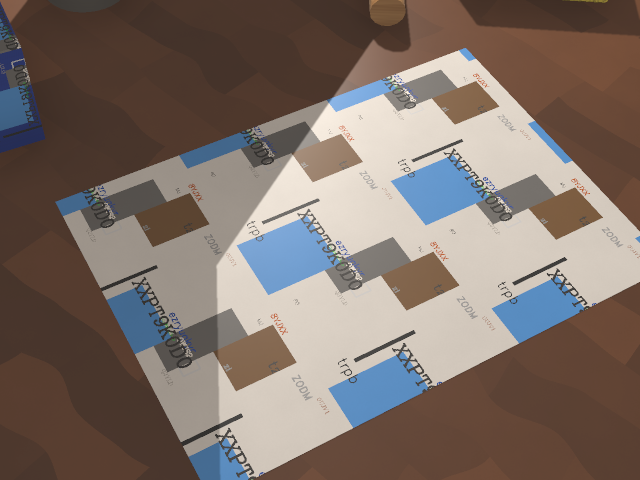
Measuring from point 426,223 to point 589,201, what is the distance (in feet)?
0.340

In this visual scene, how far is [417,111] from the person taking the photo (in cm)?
63.1

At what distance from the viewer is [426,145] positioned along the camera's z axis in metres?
0.613

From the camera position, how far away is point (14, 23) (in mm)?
666

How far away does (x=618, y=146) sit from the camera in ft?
2.035

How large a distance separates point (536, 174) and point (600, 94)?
9.1 cm

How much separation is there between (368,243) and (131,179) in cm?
14.9

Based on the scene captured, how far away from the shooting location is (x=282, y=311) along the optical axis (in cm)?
53.3

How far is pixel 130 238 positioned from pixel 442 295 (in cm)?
18.2

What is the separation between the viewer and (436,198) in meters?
0.587

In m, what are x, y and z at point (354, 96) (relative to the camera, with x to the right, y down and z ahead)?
(0.023, -0.094, 0.637)

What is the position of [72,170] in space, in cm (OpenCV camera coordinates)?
(-15.0, -4.2, 58.8)

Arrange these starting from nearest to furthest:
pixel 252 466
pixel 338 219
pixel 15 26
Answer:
pixel 252 466, pixel 338 219, pixel 15 26

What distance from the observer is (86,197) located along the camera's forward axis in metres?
0.575

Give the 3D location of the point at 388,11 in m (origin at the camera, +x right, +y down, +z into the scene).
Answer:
(0.047, -0.158, 0.669)

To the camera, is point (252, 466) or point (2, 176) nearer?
point (252, 466)

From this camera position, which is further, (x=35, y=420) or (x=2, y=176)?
(x=2, y=176)

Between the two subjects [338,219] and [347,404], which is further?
[338,219]

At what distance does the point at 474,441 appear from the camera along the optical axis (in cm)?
49.1

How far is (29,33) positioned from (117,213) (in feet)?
0.570

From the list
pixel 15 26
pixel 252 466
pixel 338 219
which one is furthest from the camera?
pixel 15 26

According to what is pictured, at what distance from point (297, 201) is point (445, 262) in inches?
3.77

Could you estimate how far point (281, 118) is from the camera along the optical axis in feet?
2.040
